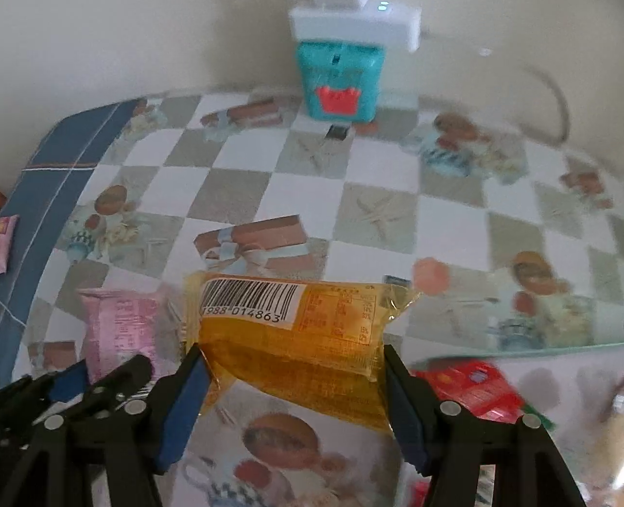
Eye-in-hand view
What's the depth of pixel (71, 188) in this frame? About 29.8 cm.
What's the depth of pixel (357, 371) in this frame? About 9.3 cm.
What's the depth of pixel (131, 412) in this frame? About 6.2 cm.
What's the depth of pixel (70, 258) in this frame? About 24.8 cm.
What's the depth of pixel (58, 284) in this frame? About 23.5 cm.
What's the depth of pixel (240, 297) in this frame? About 11.2 cm.
